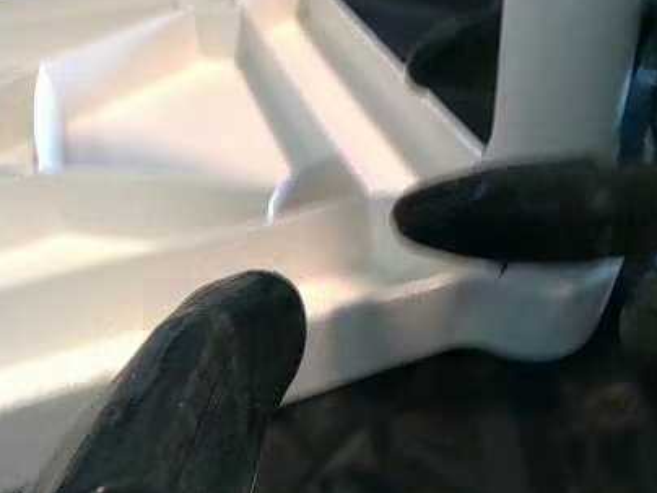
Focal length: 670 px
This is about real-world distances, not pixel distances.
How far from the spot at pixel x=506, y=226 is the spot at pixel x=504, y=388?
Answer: 76mm
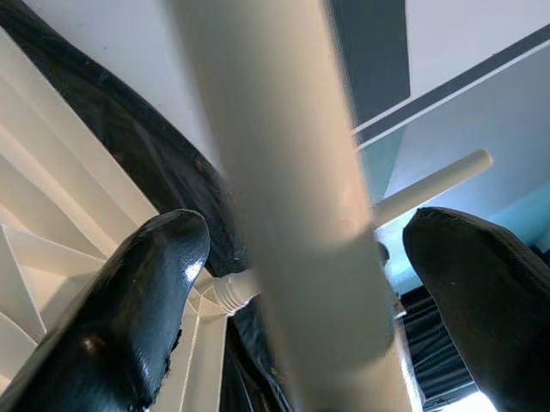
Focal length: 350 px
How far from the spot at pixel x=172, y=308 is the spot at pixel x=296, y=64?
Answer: 57mm
